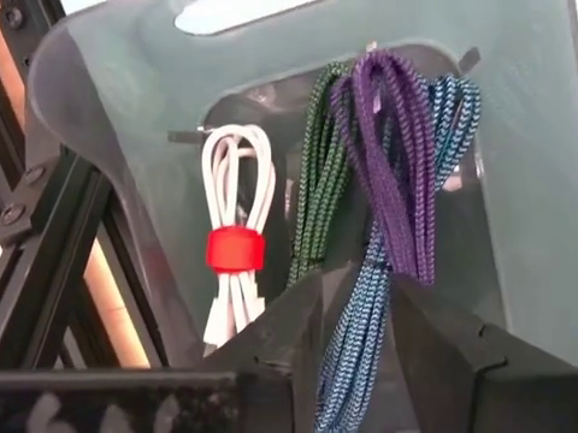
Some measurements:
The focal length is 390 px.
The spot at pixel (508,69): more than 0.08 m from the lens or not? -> Yes.
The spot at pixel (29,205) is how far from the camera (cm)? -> 15.7 cm.
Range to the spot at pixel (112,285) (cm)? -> 21.9 cm.
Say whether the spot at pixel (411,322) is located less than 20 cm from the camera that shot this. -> Yes.
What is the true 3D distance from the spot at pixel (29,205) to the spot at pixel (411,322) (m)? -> 0.149 m.
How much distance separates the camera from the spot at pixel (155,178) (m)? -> 0.198 m.
